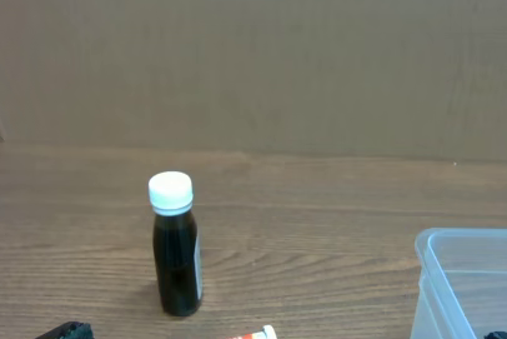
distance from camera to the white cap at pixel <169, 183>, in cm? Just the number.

28.5

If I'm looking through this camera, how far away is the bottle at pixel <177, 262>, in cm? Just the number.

29.8

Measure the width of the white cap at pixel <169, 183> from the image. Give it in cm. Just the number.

2.9

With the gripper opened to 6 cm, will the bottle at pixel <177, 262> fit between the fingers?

Yes

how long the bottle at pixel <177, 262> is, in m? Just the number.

0.116

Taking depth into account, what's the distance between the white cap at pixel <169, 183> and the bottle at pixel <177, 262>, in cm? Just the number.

5.9

